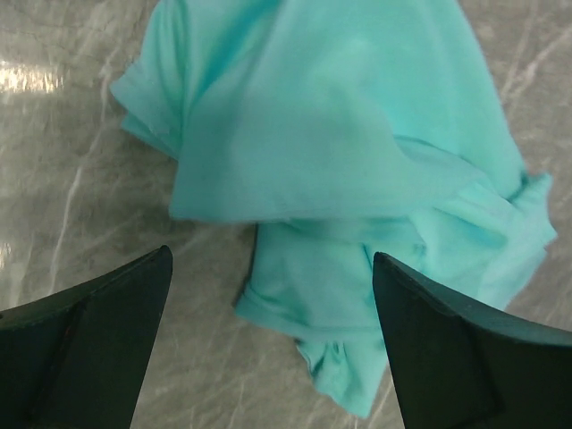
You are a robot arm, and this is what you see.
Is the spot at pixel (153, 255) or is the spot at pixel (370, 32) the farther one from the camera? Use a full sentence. Given the spot at pixel (153, 255) and the spot at pixel (370, 32), the farther one from the lens is the spot at pixel (370, 32).
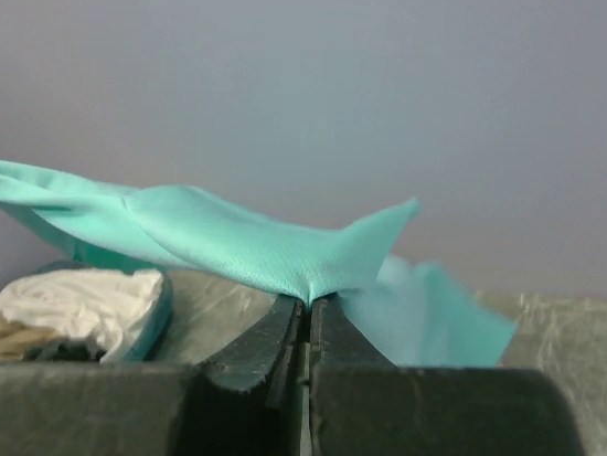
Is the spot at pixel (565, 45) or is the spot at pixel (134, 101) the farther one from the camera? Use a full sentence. Given the spot at pixel (565, 45) and the spot at pixel (134, 101), the farther one from the lens is the spot at pixel (134, 101).
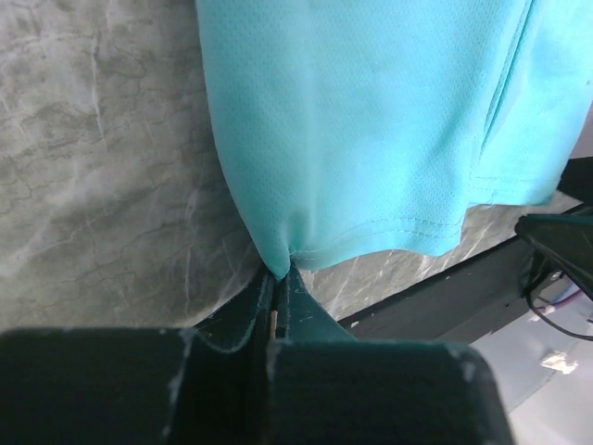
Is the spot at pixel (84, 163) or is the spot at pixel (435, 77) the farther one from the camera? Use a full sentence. Given the spot at pixel (84, 163) and the spot at pixel (435, 77), the farther one from the lens is the spot at pixel (435, 77).
